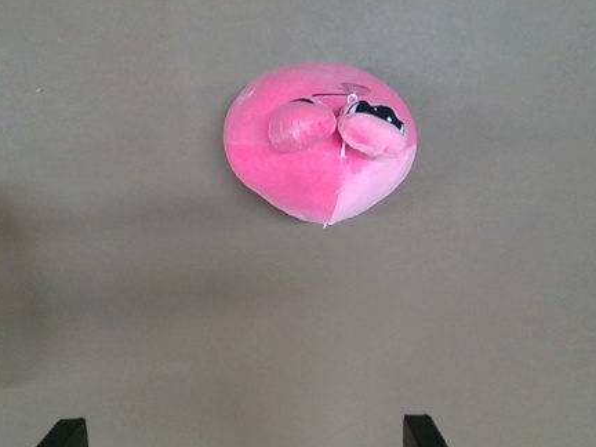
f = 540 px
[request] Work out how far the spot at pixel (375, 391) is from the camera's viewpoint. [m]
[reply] 0.666 m
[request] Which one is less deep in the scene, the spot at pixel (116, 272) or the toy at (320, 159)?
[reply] The toy at (320, 159)
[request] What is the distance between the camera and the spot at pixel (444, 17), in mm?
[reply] 572 mm
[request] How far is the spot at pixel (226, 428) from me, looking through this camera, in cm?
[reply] 67.6 cm
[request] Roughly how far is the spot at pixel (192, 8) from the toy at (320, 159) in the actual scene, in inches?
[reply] 9.8 in
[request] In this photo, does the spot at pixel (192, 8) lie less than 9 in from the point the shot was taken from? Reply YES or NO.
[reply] NO
